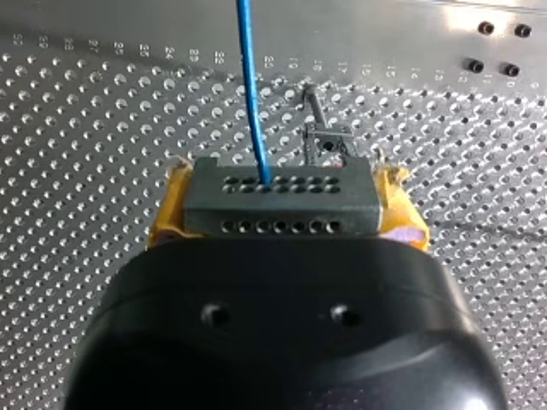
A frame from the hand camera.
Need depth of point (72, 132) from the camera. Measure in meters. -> 0.442
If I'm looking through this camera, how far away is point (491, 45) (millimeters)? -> 414
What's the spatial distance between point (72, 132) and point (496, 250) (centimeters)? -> 40.8
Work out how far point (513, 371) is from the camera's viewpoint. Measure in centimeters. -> 57.3
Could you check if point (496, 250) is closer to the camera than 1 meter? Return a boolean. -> True
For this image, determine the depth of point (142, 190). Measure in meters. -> 0.468
